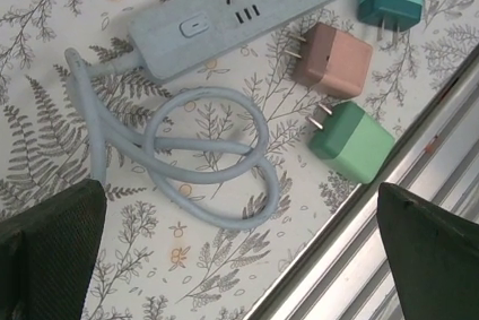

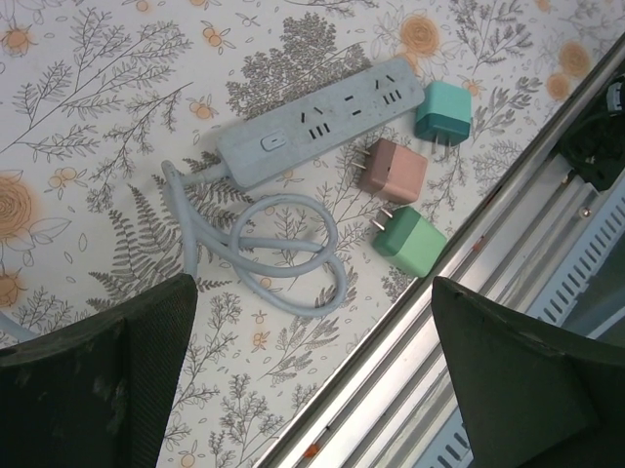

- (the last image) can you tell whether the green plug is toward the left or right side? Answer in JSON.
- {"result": "right"}
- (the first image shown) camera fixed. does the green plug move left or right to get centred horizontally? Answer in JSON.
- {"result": "left"}
